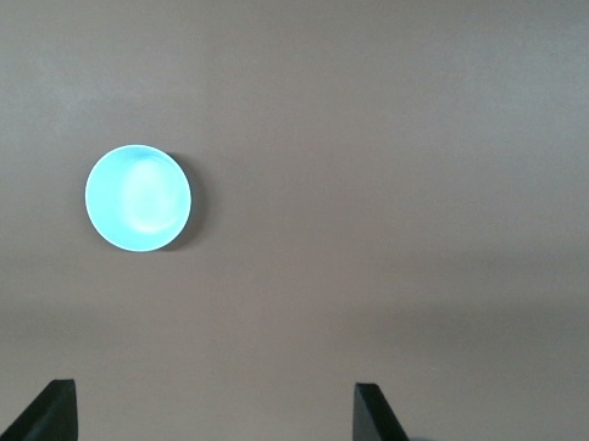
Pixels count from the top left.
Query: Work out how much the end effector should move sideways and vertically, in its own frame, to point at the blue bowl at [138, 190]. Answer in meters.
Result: Left: 0.119 m, up: 0.051 m
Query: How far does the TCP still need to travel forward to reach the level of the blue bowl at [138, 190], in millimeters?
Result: 408 mm
